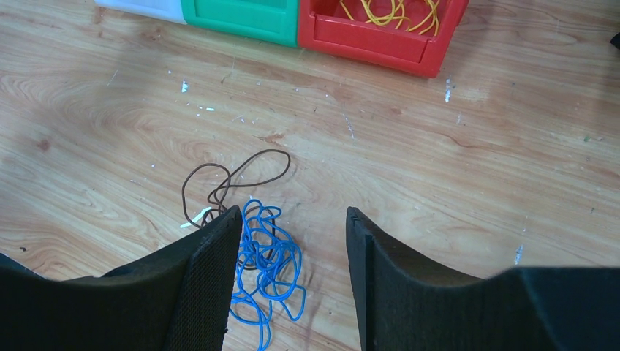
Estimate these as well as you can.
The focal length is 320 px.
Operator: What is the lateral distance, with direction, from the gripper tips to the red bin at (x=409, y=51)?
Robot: Right by 8.5 cm
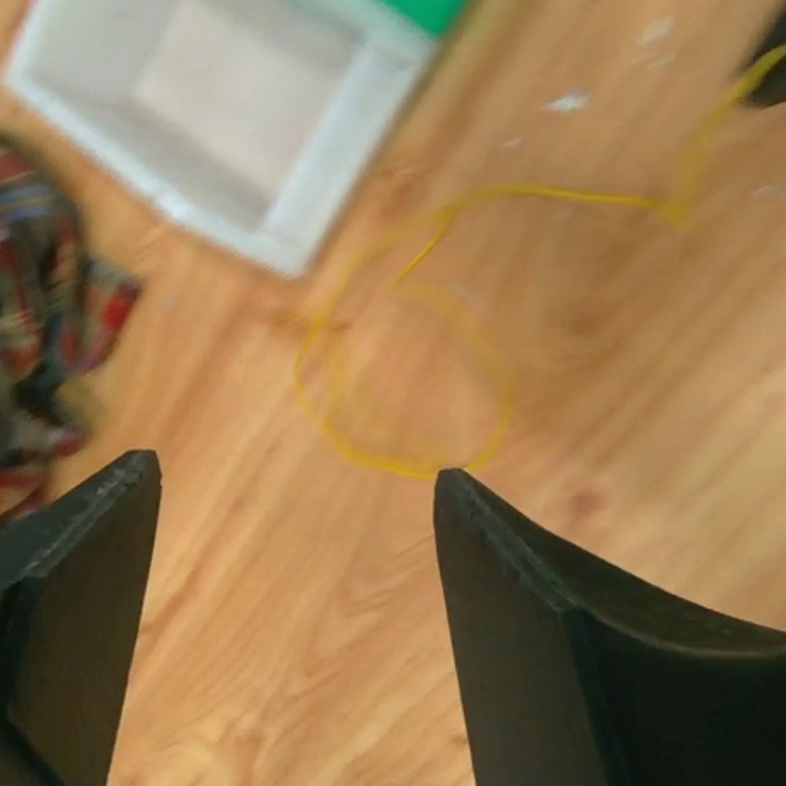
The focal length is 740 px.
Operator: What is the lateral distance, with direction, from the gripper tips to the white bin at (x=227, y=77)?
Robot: Left by 4.3 cm
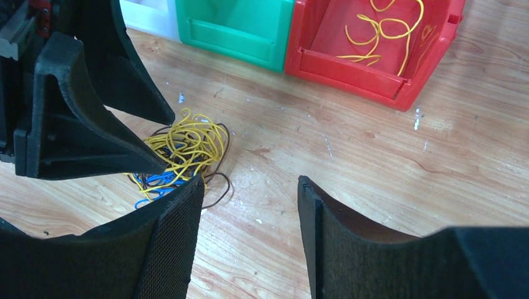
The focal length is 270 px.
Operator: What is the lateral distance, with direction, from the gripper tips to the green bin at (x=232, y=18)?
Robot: Left by 3.0 cm
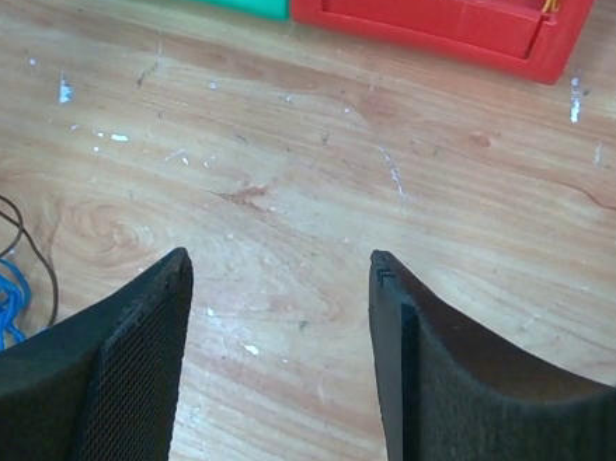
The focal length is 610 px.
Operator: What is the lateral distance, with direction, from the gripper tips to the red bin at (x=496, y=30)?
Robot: Right by 8.3 cm
